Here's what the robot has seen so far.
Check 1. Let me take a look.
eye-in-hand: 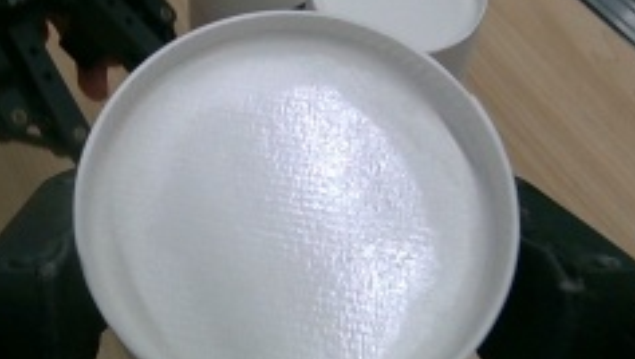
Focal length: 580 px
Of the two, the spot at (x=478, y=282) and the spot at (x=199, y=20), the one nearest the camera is the spot at (x=478, y=282).
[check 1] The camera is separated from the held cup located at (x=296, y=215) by 8 cm.
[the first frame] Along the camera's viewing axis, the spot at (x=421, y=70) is 9 cm out.
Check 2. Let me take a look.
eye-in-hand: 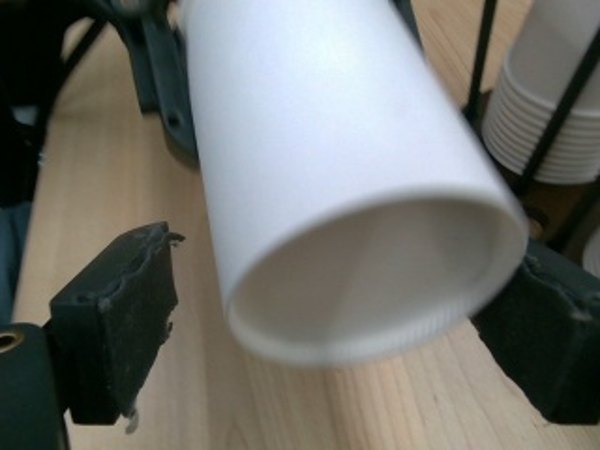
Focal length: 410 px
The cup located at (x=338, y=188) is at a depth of 7 cm.
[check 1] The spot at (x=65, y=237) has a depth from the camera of 7 cm.
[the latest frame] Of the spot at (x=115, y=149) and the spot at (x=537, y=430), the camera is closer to the spot at (x=537, y=430).
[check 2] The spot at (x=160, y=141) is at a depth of 31 cm.
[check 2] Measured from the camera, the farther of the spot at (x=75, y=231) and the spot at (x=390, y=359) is the spot at (x=75, y=231).
